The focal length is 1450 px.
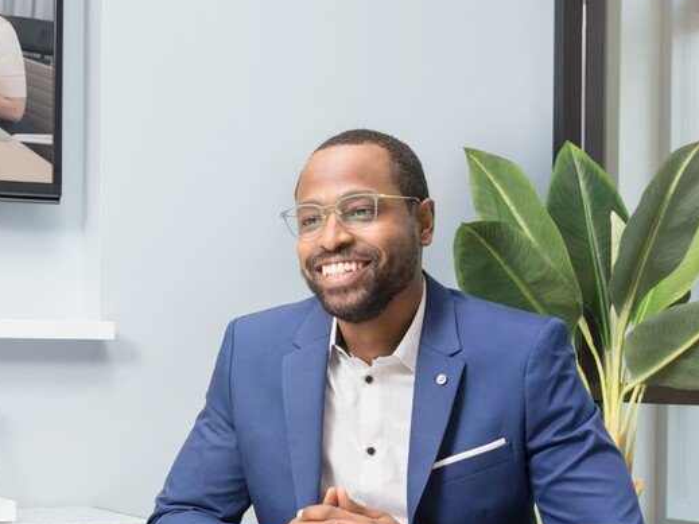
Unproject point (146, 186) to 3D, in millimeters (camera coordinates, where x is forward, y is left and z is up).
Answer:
(4140, 581, 215)

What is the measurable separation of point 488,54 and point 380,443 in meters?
2.61

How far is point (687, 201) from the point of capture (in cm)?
410

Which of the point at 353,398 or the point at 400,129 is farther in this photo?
the point at 400,129

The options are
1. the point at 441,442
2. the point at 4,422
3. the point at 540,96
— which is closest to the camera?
the point at 441,442

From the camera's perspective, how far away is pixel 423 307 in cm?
251

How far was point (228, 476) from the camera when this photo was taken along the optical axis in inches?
95.6

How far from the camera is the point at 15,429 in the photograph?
13.0 feet

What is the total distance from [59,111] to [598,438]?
221 cm

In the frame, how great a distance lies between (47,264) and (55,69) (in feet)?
1.80

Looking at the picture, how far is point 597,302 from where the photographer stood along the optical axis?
4.30 m

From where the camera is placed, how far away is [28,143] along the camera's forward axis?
397 centimetres

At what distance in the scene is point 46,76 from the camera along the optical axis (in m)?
4.03

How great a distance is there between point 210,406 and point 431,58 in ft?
7.87

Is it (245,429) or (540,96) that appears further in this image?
(540,96)

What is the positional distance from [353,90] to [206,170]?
57 centimetres

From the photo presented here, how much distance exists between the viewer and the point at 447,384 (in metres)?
2.33

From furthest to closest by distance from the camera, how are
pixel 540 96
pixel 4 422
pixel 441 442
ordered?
pixel 540 96
pixel 4 422
pixel 441 442

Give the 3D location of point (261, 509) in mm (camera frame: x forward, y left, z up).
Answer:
(2374, 145, -410)

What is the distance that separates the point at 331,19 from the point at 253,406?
90.5 inches

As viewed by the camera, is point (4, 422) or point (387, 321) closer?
point (387, 321)

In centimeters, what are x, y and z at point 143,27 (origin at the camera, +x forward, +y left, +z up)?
(417, 59, 67)

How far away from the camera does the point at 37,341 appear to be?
4003 mm
